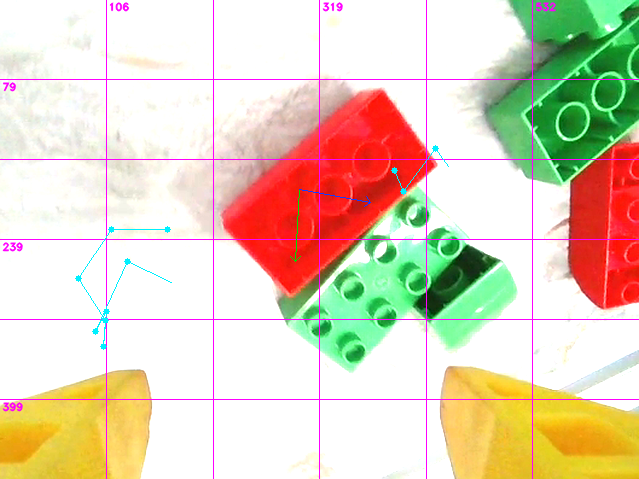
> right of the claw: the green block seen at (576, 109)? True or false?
True.
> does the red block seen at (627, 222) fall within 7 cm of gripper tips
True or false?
False.
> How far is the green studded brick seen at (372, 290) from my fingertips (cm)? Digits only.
7.4
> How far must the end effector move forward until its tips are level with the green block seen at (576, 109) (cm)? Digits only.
9.2
